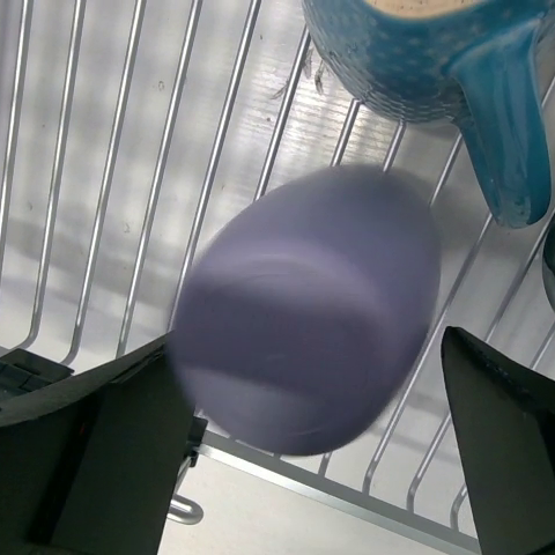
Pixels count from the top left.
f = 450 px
Give the distance from the end effector fingertips to the light-blue mug at (436, 58).
8.9 centimetres
What's the distance to the lavender tumbler at (309, 312) from the camera position?
9.2 centimetres
